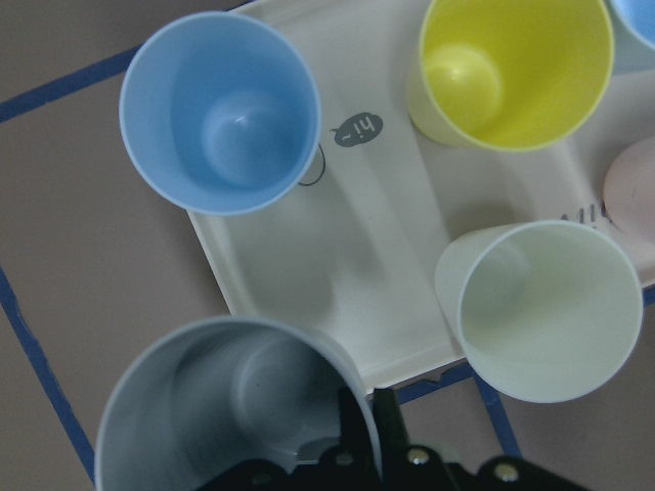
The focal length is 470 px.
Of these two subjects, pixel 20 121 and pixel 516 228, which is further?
pixel 20 121

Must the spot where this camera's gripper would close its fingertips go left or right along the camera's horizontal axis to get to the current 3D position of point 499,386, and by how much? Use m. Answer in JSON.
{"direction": "right", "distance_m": 0.057}

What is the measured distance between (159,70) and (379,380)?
20.0 cm

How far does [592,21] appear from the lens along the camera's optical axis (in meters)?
0.182

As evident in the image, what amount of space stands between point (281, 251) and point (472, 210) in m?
0.111

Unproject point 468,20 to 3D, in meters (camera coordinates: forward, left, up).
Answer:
(0.227, -0.066, 0.109)

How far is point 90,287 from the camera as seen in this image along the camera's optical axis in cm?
27.0

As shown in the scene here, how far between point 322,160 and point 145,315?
13.5 cm

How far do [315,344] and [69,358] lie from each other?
0.193 metres

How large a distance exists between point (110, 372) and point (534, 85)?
0.275 metres

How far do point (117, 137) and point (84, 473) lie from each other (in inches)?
7.82

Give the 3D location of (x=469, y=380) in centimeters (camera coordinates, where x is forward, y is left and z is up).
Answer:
(28.4, -8.3, -7.9)

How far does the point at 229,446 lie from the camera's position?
192mm

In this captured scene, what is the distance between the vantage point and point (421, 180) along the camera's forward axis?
0.268 metres

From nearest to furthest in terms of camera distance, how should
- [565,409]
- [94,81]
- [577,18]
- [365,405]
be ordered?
[365,405] < [577,18] < [94,81] < [565,409]

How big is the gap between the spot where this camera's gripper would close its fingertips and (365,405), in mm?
25

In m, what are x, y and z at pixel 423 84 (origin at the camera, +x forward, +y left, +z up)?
(0.180, -0.035, 0.062)

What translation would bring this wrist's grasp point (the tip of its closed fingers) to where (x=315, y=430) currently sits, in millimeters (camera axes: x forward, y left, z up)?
(52, 19, -24)

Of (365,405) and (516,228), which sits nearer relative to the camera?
(365,405)

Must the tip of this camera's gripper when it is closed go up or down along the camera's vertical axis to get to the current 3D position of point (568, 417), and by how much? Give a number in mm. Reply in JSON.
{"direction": "down", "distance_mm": 47}

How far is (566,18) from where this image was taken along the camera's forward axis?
0.191 m

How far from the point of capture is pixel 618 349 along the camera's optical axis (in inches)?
7.68

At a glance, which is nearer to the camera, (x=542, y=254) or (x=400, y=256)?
(x=542, y=254)

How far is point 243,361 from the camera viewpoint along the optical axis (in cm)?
20.8

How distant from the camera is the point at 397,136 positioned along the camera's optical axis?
264mm

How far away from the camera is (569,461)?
29.4 centimetres

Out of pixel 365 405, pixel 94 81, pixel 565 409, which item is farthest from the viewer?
pixel 565 409
